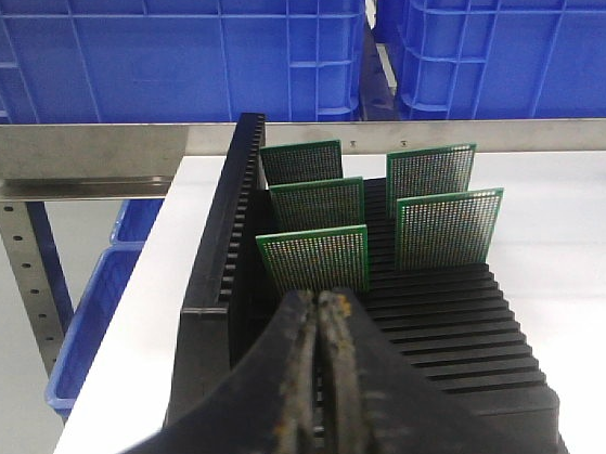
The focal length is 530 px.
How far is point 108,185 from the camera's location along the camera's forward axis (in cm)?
62.0

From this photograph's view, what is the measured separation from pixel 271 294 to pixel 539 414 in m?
0.157

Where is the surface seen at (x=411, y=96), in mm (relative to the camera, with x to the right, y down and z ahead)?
(119, -143, 577)

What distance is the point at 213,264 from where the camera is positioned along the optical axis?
25.1cm

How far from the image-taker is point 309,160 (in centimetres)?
39.4

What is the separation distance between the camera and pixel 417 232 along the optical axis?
32.8 centimetres

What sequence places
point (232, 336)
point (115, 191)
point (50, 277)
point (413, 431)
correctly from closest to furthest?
point (413, 431) → point (232, 336) → point (115, 191) → point (50, 277)

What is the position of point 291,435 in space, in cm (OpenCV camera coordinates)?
(-0.1, 2.6, 6.9)

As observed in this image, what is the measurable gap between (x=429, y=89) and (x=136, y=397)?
0.417 meters

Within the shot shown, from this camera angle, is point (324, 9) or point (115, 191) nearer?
point (324, 9)

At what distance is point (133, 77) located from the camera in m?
0.544

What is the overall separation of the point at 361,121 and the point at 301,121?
6.5 cm

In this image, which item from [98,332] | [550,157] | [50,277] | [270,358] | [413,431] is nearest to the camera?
[413,431]

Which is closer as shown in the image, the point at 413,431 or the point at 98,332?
the point at 413,431

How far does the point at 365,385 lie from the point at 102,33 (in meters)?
0.522

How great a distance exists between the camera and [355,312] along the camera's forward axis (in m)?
0.109

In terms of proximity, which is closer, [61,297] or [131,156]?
[131,156]

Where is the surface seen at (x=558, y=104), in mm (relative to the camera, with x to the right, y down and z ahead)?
(280, -134, 574)

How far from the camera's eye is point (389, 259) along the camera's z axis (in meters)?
0.367

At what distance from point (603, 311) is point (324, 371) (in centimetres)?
32.9

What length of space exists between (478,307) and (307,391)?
25.1 cm

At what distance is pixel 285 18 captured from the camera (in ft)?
1.647

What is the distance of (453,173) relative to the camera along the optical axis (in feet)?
1.237
